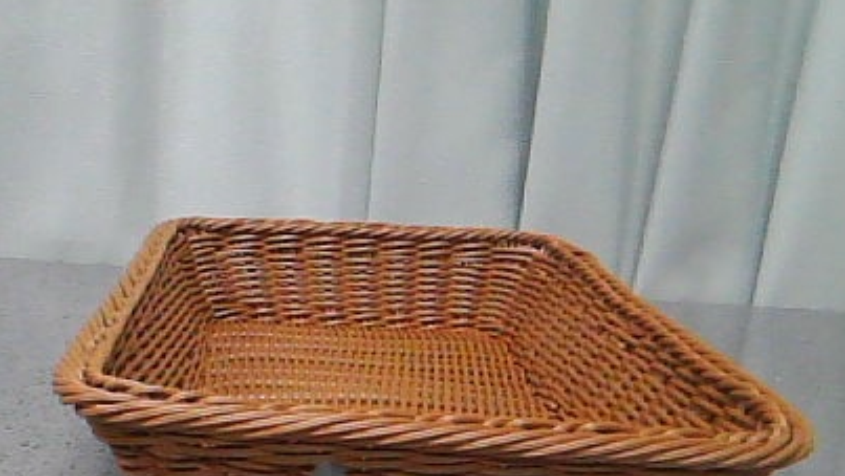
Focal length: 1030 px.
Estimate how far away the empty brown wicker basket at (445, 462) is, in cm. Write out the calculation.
True size ≈ 23.9 cm
Edge pixels: (55, 387), (794, 408)
Apparent size = √((794 - 55)² + (408 - 387)²) = 739 px
Distance from the camera = focal length × true size / apparent size = 1030 × 23.9 / 739 = 33.3 cm
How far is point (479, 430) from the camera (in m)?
0.302
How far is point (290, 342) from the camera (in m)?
0.574
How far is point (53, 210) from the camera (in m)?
0.773
